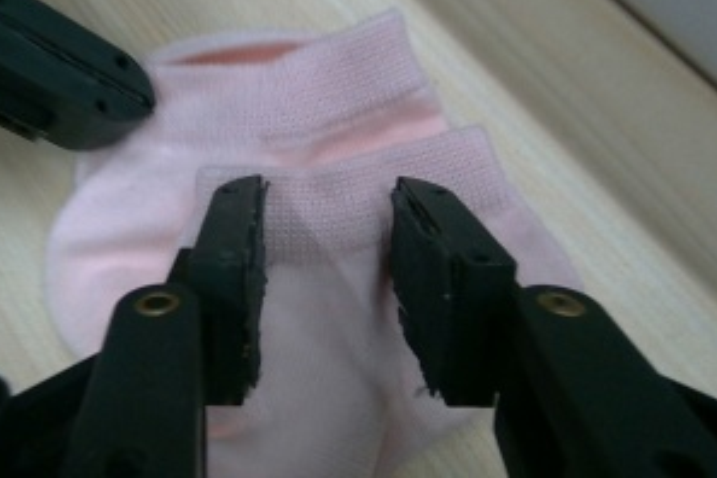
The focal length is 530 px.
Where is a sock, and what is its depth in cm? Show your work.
Location: (278, 97)
Endpoints: (46, 252), (401, 27)
Size in the image = sqrt((401 - 46)^2 + (252 - 27)^2) = 420 px
Real size: about 8.6 cm
Distance from the camera = focal length * real size / size in the image = 530 * 8.6 / 420 = 10.9 cm
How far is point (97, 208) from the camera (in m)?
0.10
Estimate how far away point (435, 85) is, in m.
0.14
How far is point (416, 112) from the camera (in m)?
0.10
